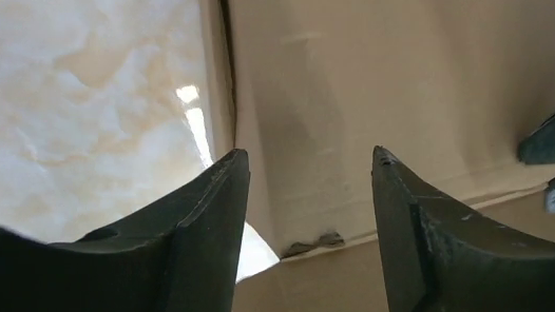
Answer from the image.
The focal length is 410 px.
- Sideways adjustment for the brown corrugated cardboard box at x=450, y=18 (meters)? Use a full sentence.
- The left/right displacement of the brown corrugated cardboard box at x=450, y=18 relative to the tool tip is 0.07 m to the right.
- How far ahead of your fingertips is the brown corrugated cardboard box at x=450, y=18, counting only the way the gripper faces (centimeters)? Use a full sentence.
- Looking down the gripper's axis, the fingertips are behind the brown corrugated cardboard box at x=450, y=18 by 10 cm.
